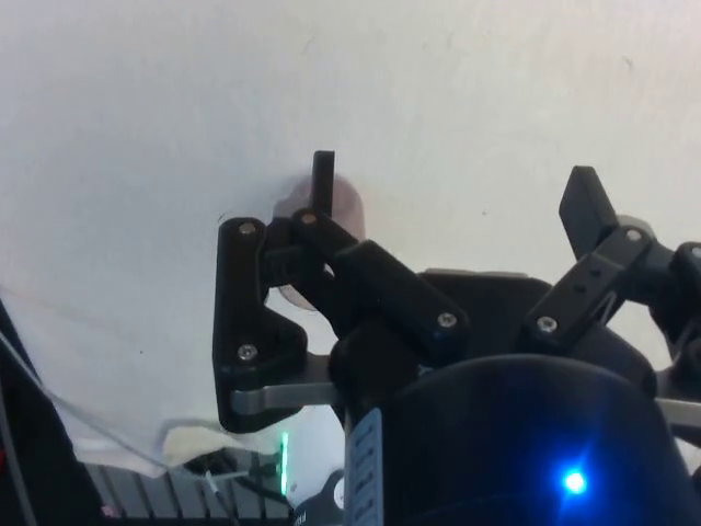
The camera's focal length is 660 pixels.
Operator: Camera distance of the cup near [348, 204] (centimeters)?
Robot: Its depth is about 54.6 centimeters.
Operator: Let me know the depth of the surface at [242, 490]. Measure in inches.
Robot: Looks like 36.8 inches.
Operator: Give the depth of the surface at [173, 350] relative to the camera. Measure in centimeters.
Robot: It's 70.7 centimeters away.
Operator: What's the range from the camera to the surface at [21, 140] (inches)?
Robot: The depth is 20.5 inches.
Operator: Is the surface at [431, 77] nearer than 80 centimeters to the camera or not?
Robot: Yes
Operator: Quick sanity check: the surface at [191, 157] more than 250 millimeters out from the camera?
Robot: Yes
